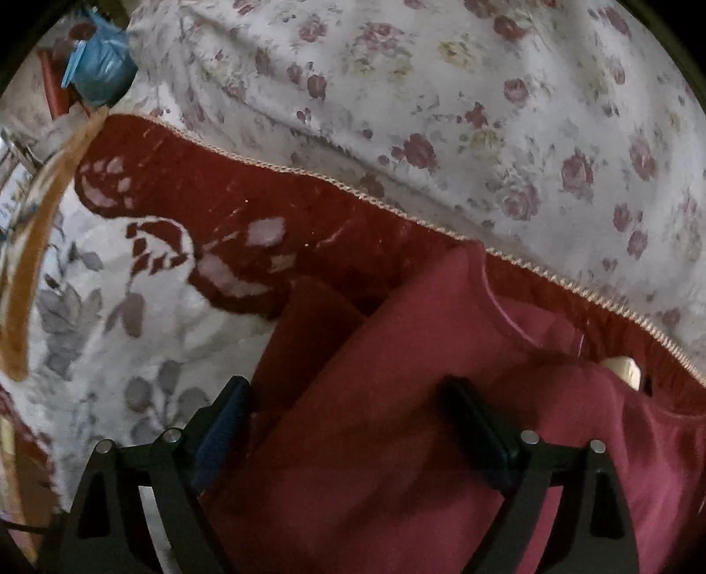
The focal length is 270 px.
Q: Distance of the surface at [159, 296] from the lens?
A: 7.1 inches.
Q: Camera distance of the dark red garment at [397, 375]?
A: 3.9 inches.
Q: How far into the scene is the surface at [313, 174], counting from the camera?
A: 8.7 inches.
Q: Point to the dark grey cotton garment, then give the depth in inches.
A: Not found.
